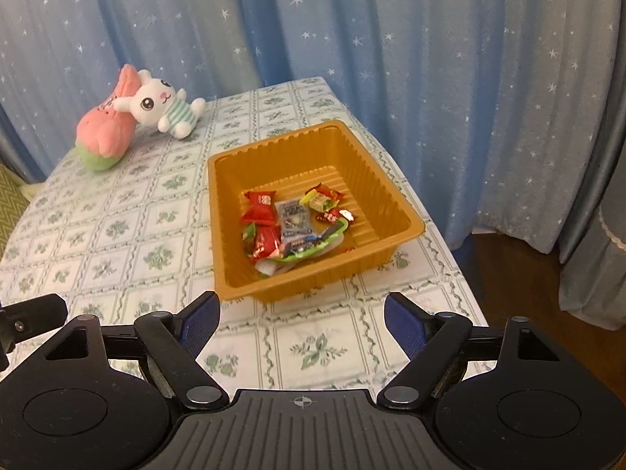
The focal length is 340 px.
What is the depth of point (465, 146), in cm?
88.5
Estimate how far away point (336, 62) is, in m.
0.833
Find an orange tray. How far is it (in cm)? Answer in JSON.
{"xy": [289, 164], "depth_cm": 50.8}
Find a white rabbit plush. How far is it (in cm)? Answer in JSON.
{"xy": [156, 103], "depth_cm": 62.8}
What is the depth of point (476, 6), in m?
0.626
